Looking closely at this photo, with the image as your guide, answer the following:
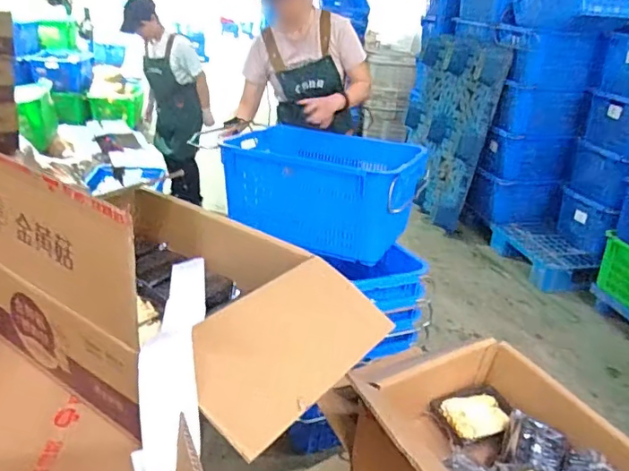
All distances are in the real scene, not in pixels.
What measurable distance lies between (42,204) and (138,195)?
51.7 centimetres

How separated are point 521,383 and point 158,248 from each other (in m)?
0.927

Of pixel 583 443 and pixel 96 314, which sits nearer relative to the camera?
pixel 96 314

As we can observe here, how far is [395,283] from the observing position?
1.616 meters

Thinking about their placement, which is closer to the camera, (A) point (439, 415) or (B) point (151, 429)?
(B) point (151, 429)

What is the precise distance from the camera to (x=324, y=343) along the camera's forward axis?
0.791 m

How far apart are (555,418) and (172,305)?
3.051 ft

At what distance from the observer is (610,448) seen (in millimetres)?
1138

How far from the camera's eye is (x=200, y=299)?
3.208 ft

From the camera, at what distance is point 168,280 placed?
106.3 cm

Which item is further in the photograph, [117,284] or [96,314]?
[96,314]

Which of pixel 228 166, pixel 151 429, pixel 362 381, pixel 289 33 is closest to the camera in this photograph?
pixel 151 429

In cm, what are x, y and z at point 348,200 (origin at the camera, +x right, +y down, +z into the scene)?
(10.6, -11.1, 162.9)

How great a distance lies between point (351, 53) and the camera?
2.154 meters

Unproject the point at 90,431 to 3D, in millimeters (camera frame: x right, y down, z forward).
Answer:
(-323, 281, 748)

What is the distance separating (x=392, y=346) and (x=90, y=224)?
1286mm

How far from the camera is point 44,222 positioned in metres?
0.712

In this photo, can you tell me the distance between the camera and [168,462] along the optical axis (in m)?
0.616

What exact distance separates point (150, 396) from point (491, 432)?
86.8 centimetres

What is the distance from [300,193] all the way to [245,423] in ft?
3.745

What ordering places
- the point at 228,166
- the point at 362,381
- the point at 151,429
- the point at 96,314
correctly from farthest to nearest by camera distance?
the point at 228,166 → the point at 362,381 → the point at 96,314 → the point at 151,429

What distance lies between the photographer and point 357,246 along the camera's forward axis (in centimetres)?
168.0

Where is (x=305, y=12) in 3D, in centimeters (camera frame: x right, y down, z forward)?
(-3.8, -90.2, 208.6)
